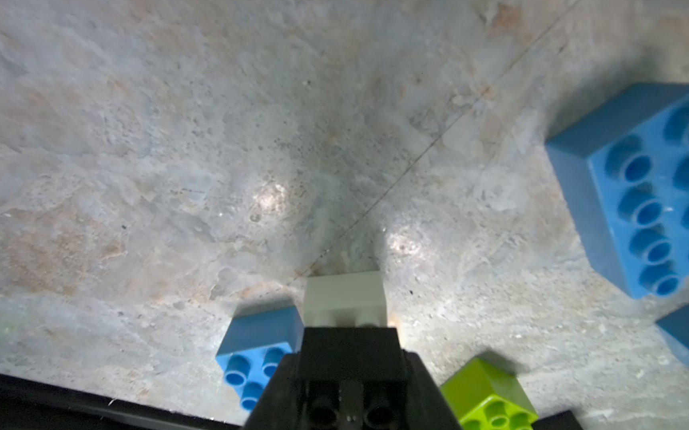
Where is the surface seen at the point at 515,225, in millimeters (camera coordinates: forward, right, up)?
(106, 68, -4)

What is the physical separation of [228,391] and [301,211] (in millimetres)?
110

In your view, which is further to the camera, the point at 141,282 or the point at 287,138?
the point at 141,282

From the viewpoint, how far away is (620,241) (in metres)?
0.087

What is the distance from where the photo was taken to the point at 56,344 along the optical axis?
0.432 feet

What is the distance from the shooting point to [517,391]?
133mm

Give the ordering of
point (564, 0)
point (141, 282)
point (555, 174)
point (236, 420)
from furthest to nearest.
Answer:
point (236, 420)
point (141, 282)
point (555, 174)
point (564, 0)

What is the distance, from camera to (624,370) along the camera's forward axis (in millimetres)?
141

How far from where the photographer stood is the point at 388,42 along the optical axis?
0.080 m

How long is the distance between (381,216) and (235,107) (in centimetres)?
6.2

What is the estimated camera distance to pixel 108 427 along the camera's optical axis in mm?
152

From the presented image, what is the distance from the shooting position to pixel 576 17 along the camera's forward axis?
0.077 m

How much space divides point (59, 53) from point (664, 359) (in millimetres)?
284

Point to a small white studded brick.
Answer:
(346, 300)

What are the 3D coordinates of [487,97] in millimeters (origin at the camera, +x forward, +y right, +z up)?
(86, 47, 36)

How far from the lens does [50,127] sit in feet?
0.295

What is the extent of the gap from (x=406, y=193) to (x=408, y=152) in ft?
0.047

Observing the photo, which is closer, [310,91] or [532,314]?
[310,91]
